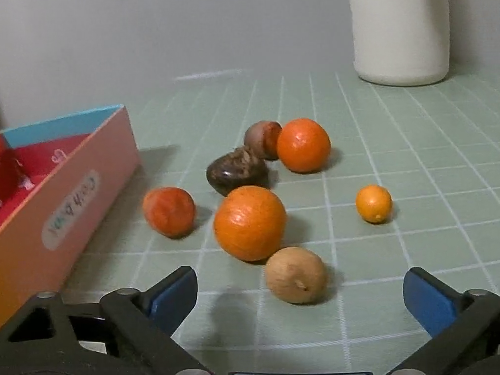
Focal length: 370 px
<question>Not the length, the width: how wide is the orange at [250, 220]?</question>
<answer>1.4 inches.</answer>
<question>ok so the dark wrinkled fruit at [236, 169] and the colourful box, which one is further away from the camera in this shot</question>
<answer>The colourful box.</answer>
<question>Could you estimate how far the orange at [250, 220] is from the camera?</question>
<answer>6.9 inches.</answer>
